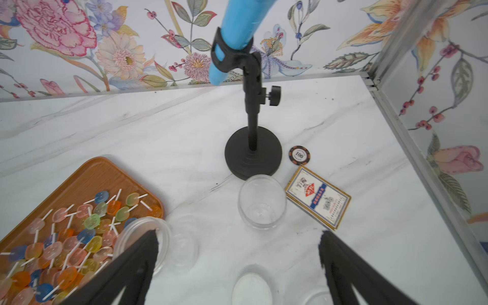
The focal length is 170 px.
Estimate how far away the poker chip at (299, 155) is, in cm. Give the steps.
True size: about 4.0 cm
Edges: (288, 155), (310, 155)
Size in the image = 310 - 288 = 22 px
Depth = focal length * true size / size in the image = 170 * 4.0 / 22 = 30.9 cm
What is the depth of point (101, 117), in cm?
43.1
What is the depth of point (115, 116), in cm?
42.8
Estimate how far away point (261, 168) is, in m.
0.306
